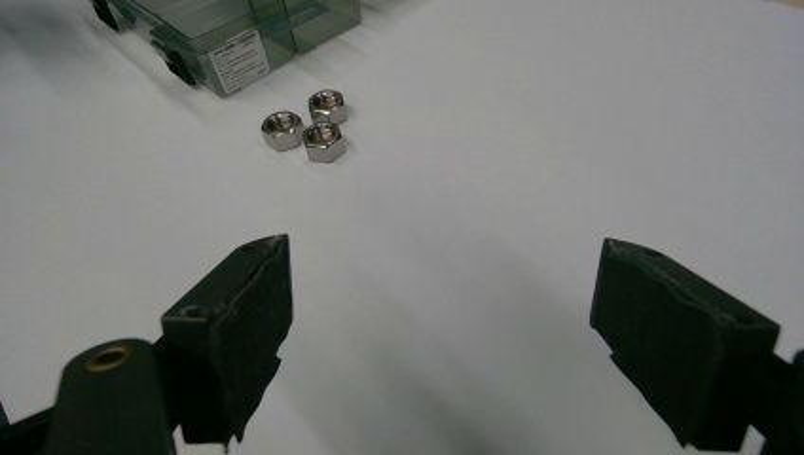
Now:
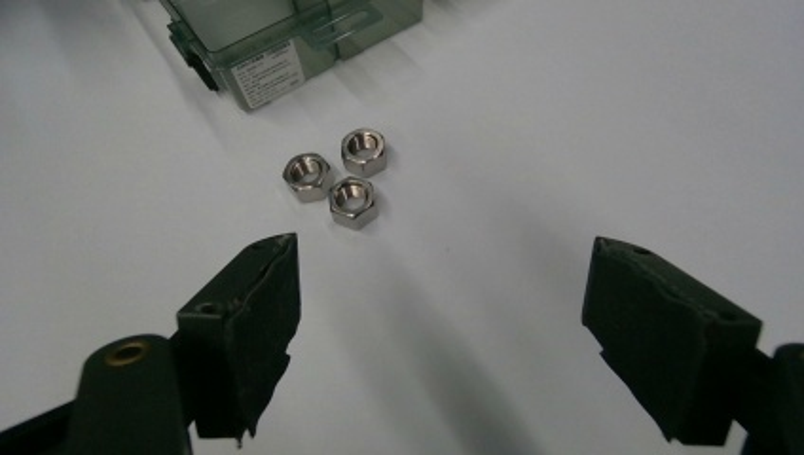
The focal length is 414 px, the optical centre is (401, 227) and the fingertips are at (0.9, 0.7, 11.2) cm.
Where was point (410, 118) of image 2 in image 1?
[363, 85]
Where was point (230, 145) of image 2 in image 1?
[211, 122]
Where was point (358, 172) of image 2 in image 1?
[325, 120]
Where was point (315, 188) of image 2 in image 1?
[289, 135]
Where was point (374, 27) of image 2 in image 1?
[322, 19]
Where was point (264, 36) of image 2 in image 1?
[234, 26]
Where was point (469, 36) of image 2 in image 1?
[401, 29]
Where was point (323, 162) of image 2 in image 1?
[294, 115]
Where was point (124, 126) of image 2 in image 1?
[110, 122]
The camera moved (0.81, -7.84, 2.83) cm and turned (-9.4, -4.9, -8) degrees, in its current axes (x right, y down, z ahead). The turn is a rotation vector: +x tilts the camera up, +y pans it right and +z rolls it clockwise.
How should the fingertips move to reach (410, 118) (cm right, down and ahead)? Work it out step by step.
Same point in image 1: (363, 85)
Lens distortion: small
Corrected for the turn = (363, 85) rotated by (9.4, 4.9, 8) degrees = (424, 3)
Parallax in y = 3 − 118 = -115 px
Pixels from centre = 3 − 227 = -224 px
Depth = (focal length × move down − pixels from centre × move ahead) ÷ parallax = (414 × (-7.84) − (-224) × 2.83) ÷ (-115) = (-3245.76 − (-633.92)) ÷ (-115) = -2611.84 ÷ (-115) = 22.7 cm
Right of the camera = (x − centre x) × depth ÷ focal length = (410 − 401) × 22.7 ÷ 414 = 0.5 cm
Down from the camera = (y − centre y) × depth ÷ focal length = (118 − 227) × 22.7 ÷ 414 = -6.0 cm
From the fingertips = (right, down, depth) − fingertips = (0.5, -6.0, 22.7) − (0.9, 0.7, 11.2) = (-0.4, -6.7, 11.5) cm
Would the fingertips close on that exact spot? no
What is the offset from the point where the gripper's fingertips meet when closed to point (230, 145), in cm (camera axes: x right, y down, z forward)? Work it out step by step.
Same point in image 1: (211, 122)
Lens distortion: small
Corrected for the turn = (211, 122) rotated by (9.4, 4.9, 8) degrees = (264, 27)
Parallax in y = 27 − 145 = -118 px
Pixels from centre = 27 − 227 = -200 px
Depth = (focal length × move down − pixels from centre × move ahead) ÷ parallax = (414 × (-7.84) − (-200) × 2.83) ÷ (-118) = (-3245.76 − (-566)) ÷ (-118) = -2679.76 ÷ (-118) = 22.7 cm
Right of the camera = (x − centre x) × depth ÷ focal length = (230 − 401) × 22.7 ÷ 414 = -9.4 cm
Down from the camera = (y − centre y) × depth ÷ focal length = (145 − 227) × 22.7 ÷ 414 = -4.5 cm
From the fingertips = (right, down, depth) − fingertips = (-9.4, -4.5, 22.7) − (0.9, 0.7, 11.2) = (-10.3, -5.2, 11.5) cm
Would the fingertips close on that exact spot? no
